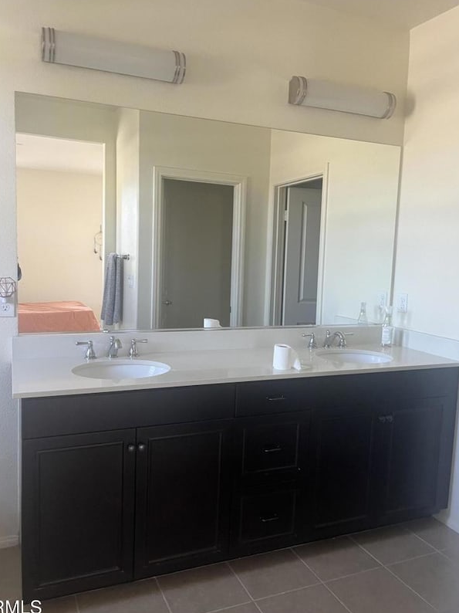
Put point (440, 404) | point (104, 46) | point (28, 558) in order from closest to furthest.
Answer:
point (28, 558), point (104, 46), point (440, 404)

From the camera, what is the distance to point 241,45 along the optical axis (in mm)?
2453

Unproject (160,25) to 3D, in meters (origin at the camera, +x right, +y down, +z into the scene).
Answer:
(-0.31, -1.27, 2.29)

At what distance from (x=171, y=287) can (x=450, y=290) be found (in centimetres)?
143

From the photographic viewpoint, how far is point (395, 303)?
2978 mm

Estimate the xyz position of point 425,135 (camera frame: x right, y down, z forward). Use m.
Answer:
(1.07, -0.93, 2.76)

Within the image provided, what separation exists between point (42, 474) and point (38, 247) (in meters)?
0.98

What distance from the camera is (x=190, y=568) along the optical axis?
2101mm

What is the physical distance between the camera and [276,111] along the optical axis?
101 inches

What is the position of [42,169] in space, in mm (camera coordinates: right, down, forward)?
(-811, -595, 2183)

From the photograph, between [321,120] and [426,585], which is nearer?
[426,585]

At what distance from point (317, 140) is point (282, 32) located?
21.9 inches

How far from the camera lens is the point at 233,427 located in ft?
6.81

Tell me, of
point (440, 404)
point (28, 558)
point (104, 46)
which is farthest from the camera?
point (440, 404)

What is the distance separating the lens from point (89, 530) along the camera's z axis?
189cm

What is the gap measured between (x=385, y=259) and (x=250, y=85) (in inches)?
48.9

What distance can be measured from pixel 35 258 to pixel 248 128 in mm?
1215

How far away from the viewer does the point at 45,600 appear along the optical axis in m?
1.88

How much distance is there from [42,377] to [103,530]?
2.06 ft

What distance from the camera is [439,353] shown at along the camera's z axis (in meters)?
2.66

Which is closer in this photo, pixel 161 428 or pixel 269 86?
pixel 161 428

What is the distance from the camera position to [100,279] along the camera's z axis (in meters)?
2.35

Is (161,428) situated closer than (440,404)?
Yes
